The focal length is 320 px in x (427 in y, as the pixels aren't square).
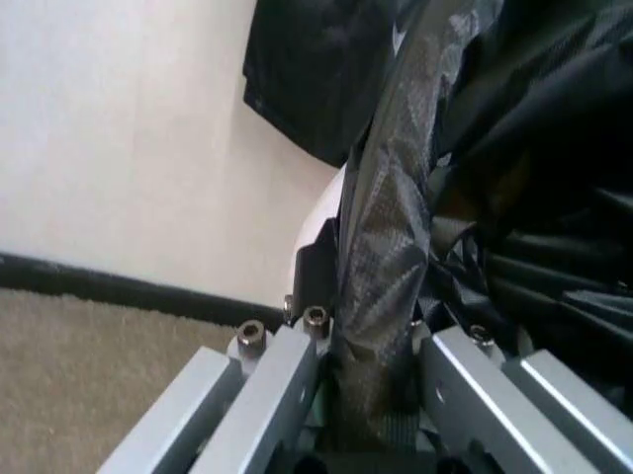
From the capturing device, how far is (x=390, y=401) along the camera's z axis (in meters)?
0.084

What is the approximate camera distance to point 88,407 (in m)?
0.431

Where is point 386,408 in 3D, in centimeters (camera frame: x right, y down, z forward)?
(1.9, 3.3, 8.4)

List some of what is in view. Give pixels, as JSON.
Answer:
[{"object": "trash bin", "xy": [321, 212]}, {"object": "garbage bag", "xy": [396, 197]}]

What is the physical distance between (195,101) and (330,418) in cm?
34.8

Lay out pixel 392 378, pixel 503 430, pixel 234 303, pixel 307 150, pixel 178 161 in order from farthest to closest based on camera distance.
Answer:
pixel 234 303 > pixel 178 161 > pixel 307 150 > pixel 392 378 > pixel 503 430

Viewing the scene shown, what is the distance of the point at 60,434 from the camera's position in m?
0.405

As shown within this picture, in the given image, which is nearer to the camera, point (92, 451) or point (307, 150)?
point (307, 150)

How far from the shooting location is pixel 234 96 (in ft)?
1.220

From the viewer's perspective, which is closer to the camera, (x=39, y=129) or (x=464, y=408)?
(x=464, y=408)

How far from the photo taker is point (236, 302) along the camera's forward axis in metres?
0.572

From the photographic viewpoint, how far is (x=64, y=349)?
45.3 centimetres

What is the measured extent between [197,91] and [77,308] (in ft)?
1.102

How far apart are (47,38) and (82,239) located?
210mm

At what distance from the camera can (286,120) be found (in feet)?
1.009

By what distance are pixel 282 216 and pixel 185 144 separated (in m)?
0.156

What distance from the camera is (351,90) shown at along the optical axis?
10.93 inches

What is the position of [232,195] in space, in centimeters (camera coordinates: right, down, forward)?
(-11.5, -4.7, 44.7)
